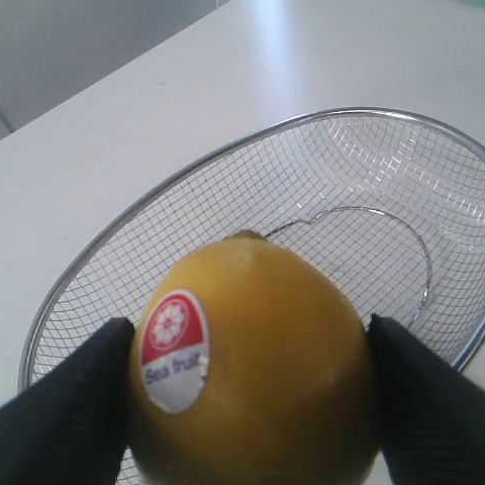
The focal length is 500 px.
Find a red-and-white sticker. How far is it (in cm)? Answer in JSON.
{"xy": [174, 349], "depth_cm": 9.4}
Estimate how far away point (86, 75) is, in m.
0.97
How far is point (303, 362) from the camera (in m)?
0.09
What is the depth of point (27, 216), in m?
0.44
